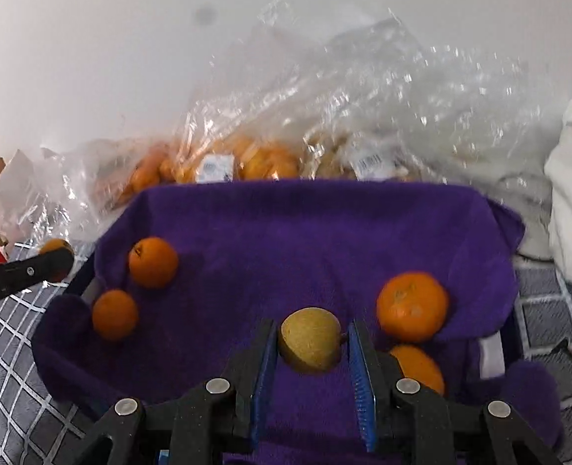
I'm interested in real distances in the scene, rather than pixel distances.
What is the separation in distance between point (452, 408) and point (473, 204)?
0.591ft

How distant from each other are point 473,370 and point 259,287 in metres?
0.15

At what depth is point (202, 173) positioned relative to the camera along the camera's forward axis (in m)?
0.35

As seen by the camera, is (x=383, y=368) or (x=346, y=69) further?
(x=346, y=69)

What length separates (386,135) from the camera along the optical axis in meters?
0.28

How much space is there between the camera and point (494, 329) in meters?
0.13

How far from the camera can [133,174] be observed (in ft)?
1.20

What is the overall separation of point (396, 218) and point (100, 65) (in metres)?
0.52

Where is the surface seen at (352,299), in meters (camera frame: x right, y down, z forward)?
(0.043, 0.044, 0.192)

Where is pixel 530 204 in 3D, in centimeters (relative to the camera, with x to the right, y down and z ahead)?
(23.6, -3.2, 22.7)

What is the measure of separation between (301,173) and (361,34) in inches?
7.20

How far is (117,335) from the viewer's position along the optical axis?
188mm

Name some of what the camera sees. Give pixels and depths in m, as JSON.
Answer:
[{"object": "yellow-brown round fruit", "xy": [310, 346], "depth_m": 0.101}]

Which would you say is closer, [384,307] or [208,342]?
[384,307]

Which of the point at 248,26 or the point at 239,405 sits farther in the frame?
the point at 248,26

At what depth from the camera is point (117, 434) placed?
5.2 centimetres

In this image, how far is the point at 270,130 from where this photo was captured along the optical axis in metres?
0.35

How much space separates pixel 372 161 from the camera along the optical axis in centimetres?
26.9
